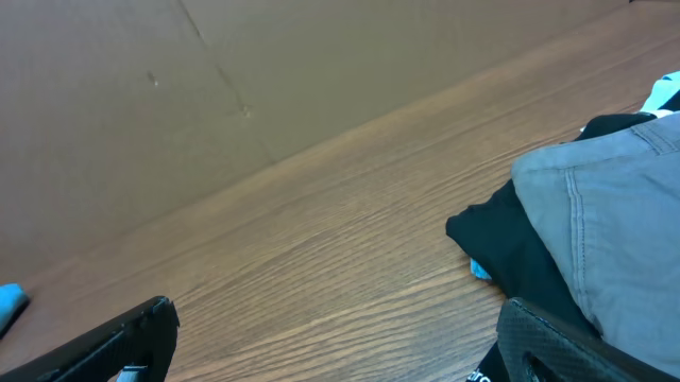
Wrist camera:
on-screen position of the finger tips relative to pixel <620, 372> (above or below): Above.
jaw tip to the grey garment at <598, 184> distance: 26.2 cm.
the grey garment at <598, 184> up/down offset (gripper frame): Down: 3.3 cm.
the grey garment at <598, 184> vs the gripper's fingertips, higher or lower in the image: Higher.
